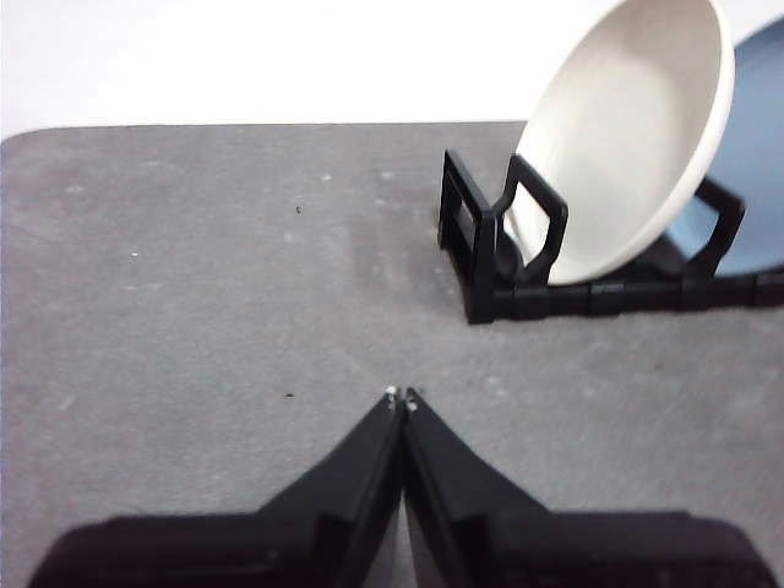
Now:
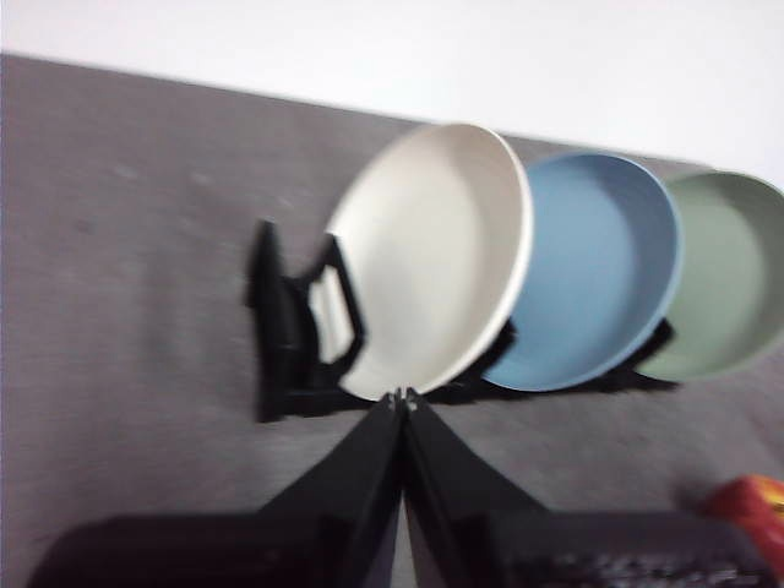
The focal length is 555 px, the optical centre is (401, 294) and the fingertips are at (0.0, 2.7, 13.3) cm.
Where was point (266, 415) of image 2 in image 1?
[475, 318]
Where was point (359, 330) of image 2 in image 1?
[555, 209]
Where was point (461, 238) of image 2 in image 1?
[655, 109]
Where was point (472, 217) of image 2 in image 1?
[662, 88]
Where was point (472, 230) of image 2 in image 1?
[667, 96]
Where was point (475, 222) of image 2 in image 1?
[667, 90]
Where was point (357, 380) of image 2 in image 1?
[563, 275]
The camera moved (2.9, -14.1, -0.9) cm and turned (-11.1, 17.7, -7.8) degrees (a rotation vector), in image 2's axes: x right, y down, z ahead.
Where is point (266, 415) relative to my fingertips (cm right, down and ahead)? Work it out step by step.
In image 1: (475, 318)
Lens distortion: small
With the camera's turn undone = (475, 318) rotated by (11.1, -17.7, 7.8) degrees = (305, 207)
Disparity in y = 207 - 415 = -208 px
Pixels from centre = 207 - 294 = -87 px
Depth = (focal length × move down - pixels from centre × move ahead) / disparity = (555 × (-14.1) - (-87) × (-0.9)) / (-208) = (-7825.5 - 78.3) / (-208) = -7903.8 / (-208) = 38.0 cm
Right of the camera = (x - centre x) × depth / focal length = (266 - 401) × 38.0 / 555 = -9.2 cm
Down from the camera = (y - centre y) × depth / focal length = (415 - 294) × 38.0 / 555 = 8.3 cm
Offset = (right, down, depth) - fingertips = (-9.2, 8.3, 38.0) - (0.0, 2.7, 13.3) = (-9.2, 5.6, 24.7) cm
Between the fingers? no
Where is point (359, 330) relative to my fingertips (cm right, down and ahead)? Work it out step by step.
In image 1: (555, 209)
Lens distortion: small
With the camera's turn undone = (555, 209) rotated by (11.1, -17.7, 7.8) degrees = (400, 110)
Disparity in y = 110 - 330 = -220 px
Pixels from centre = 110 - 294 = -184 px
Depth = (focal length × move down - pixels from centre × move ahead) / disparity = (555 × (-14.1) - (-184) × (-0.9)) / (-220) = (-7825.5 - 165.6) / (-220) = -7991.1 / (-220) = 36.3 cm
Right of the camera = (x - centre x) × depth / focal length = (359 - 401) × 36.3 / 555 = -2.7 cm
Down from the camera = (y - centre y) × depth / focal length = (330 - 294) × 36.3 / 555 = 2.4 cm
Offset = (right, down, depth) - fingertips = (-2.7, 2.4, 36.3) - (0.0, 2.7, 13.3) = (-2.7, -0.3, 23.0) cm
Between the fingers? no
